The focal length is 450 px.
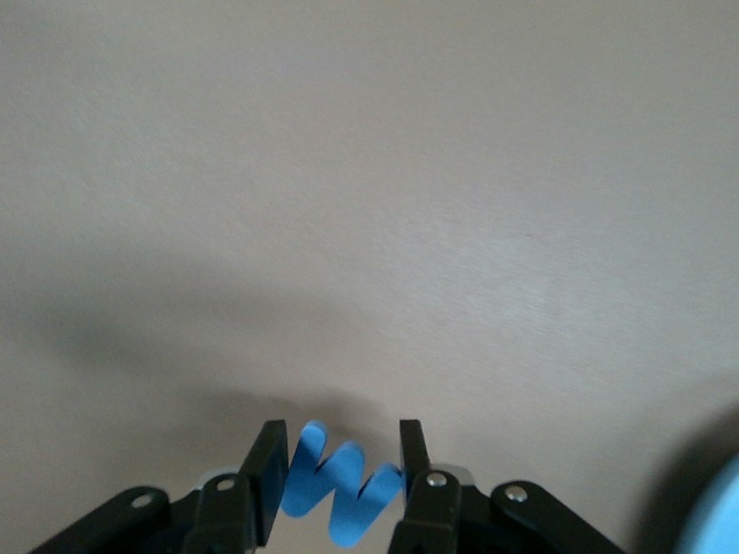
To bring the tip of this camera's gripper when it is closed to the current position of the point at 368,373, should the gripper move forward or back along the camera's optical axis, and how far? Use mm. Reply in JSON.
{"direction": "forward", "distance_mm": 36}

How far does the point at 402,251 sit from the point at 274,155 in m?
0.07

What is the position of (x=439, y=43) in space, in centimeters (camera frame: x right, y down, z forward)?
(3.2, -11.1, 21.0)

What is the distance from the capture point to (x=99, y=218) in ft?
0.64

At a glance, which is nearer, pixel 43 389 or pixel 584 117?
pixel 43 389

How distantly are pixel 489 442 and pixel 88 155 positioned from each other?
0.722ft

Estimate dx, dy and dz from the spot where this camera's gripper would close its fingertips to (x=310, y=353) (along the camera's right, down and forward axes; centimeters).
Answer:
(-1.7, -2.6, 3.5)

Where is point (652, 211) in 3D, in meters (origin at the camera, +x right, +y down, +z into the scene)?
(0.136, -0.032, 0.214)

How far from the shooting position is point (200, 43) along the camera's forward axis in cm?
20.1

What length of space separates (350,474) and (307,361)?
0.194ft

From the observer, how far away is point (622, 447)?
0.21m

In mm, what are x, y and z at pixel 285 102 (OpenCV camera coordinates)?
(-39, -81, 203)

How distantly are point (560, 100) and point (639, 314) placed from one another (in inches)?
4.28

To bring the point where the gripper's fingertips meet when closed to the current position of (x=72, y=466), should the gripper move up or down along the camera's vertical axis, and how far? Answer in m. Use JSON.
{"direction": "down", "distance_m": 0.021}

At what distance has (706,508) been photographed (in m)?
0.18

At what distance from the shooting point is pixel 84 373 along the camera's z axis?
0.19 meters

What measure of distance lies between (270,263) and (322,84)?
86 mm

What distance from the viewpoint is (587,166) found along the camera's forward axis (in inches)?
8.37

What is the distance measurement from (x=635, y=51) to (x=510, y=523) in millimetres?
226

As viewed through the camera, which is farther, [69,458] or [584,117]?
[584,117]

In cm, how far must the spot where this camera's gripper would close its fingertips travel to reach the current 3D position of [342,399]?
3.6

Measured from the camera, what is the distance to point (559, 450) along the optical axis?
205mm

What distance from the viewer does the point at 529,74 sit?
0.21m

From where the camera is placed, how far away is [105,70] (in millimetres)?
198
